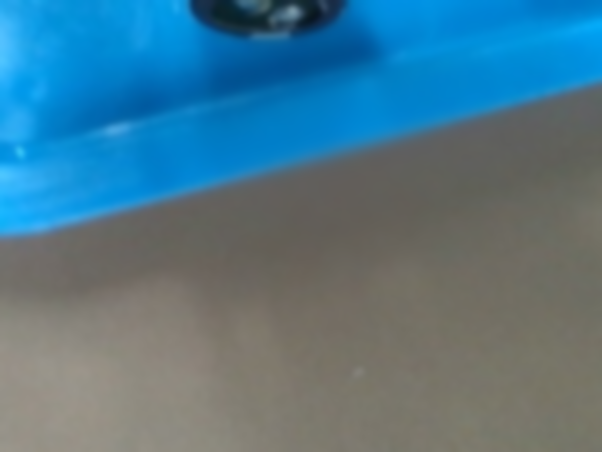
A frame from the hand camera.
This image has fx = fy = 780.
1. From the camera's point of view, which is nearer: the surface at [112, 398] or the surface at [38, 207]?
the surface at [38, 207]
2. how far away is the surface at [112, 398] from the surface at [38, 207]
around 52 mm
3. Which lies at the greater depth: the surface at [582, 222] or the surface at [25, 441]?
the surface at [582, 222]
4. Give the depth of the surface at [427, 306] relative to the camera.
around 185 mm
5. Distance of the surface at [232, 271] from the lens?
around 176 mm
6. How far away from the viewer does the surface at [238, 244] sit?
around 177 mm
